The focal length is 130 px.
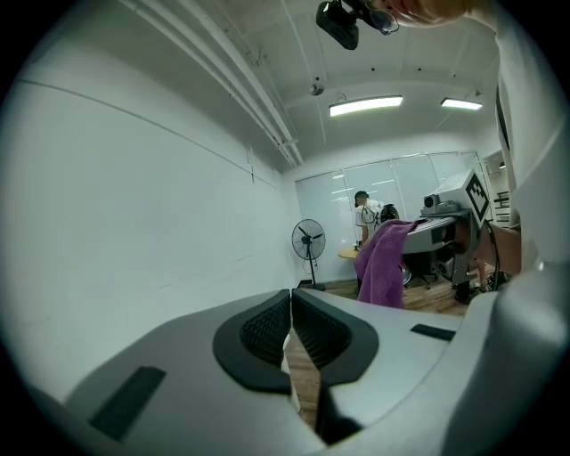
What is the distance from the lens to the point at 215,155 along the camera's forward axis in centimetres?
116.9

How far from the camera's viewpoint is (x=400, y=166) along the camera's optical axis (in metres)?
2.234

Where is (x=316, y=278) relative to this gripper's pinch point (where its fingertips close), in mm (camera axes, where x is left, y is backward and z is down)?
(-664, -2721, 1098)

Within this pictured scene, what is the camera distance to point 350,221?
8.712 ft

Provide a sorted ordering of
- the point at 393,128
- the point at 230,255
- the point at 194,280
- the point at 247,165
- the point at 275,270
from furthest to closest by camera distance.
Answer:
the point at 393,128 > the point at 275,270 > the point at 247,165 > the point at 230,255 > the point at 194,280

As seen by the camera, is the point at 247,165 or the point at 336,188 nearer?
the point at 247,165

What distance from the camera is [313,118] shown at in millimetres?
2406

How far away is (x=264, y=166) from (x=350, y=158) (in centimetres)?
184.3

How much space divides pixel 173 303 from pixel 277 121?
7.061 ft

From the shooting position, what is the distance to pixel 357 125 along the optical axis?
8.067 ft

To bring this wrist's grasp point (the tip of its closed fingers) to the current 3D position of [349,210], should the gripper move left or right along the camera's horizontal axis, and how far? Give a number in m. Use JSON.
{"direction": "right", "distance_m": 1.322}

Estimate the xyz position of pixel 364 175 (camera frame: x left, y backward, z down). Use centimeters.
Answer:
(-167.3, -253.1, -110.1)

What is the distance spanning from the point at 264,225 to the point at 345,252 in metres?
1.346

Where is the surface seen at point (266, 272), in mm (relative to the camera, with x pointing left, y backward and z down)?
(257, -1706, 601)

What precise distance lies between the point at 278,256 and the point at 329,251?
1.239 meters

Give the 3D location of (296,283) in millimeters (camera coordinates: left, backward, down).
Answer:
(-205, -2657, 1188)

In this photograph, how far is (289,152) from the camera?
8.070ft

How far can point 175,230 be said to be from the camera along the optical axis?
2.380 ft

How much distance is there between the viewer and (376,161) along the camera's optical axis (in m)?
2.415

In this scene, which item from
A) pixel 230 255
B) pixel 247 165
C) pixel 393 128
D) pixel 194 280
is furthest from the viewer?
pixel 393 128

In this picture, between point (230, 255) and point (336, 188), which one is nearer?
point (230, 255)

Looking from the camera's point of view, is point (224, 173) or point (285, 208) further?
point (285, 208)

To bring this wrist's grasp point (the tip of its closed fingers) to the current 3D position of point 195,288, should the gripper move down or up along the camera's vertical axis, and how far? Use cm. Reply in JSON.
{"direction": "down", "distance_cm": 37.2}

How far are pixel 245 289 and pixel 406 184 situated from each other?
3.465m

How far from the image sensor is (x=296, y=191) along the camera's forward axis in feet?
9.897

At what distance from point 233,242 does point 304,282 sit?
2.137 m

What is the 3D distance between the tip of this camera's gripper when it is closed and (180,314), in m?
0.967
